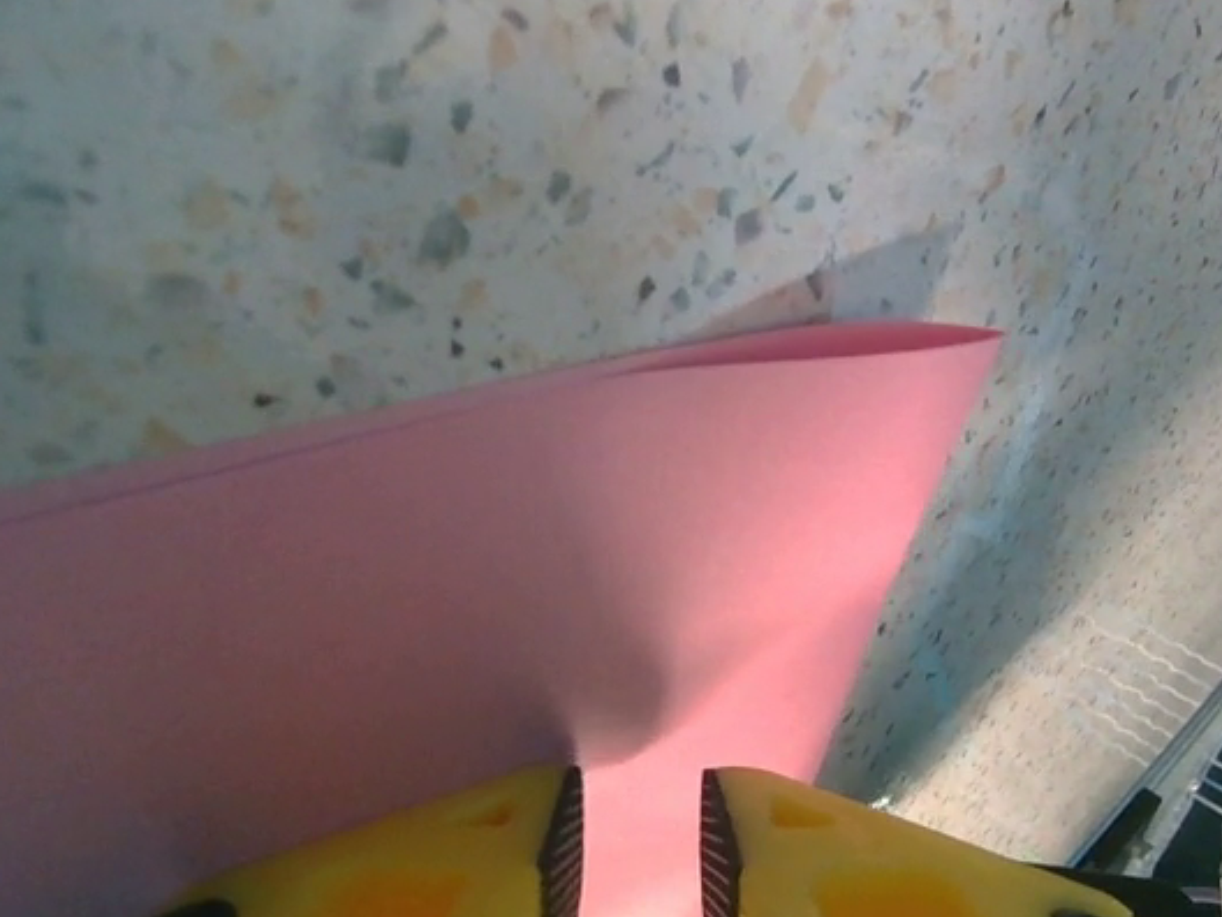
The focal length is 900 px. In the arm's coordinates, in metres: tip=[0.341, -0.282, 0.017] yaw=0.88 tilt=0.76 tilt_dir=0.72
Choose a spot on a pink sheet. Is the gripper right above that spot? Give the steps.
Pink sheet: at (172, 670)
Where the gripper would land: (607, 779)
Offset right in the image ≈ -0.035 m
Offset up in the image ≈ 0.039 m
Image right, in the arm's axes = (cos(yaw), sin(yaw)) = (cos(0.88), sin(0.88)) = (0.637, 0.771)
Image up, in the arm's axes = (-sin(yaw), cos(yaw)) = (-0.771, 0.637)
Move = offset right × image right + offset up × image up = -0.035 × (0.637, 0.771) + 0.039 × (-0.771, 0.637) = (-0.052, -0.002) m
Target = tip + move = (0.341, -0.282) + (-0.052, -0.002) = (0.289, -0.284) m
Distance to move = √((-0.052)² + (-0.002)²) = 0.052 m
Lined up (within 0.02 m)? 0.052 ≥ 0.02, so no
